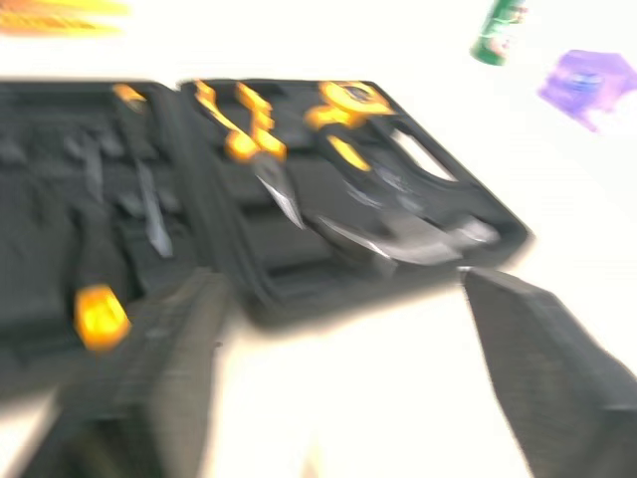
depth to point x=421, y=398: 17.1 cm.
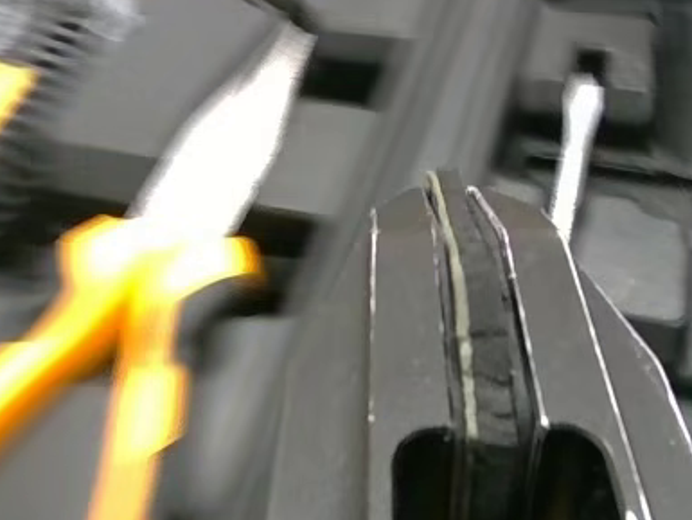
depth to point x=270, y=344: 12.1 cm.
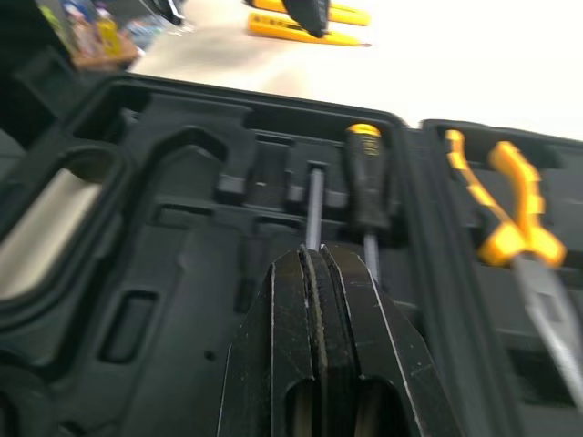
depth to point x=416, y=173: 19.1 cm.
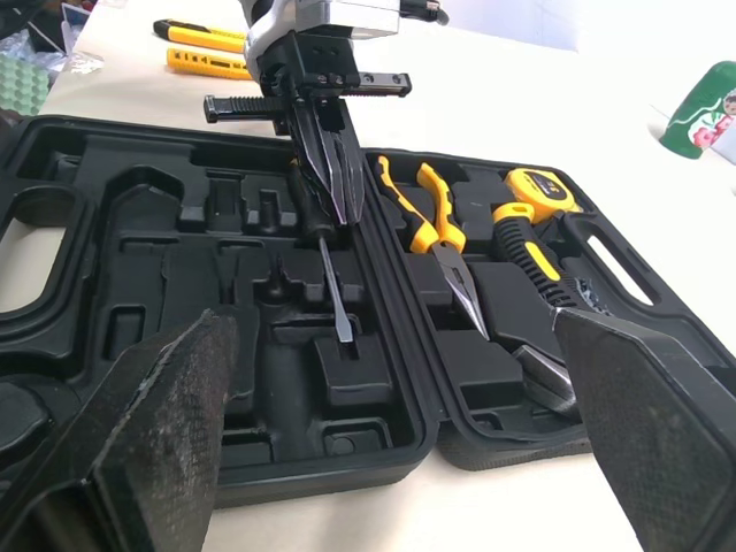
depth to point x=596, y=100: 66.0 cm.
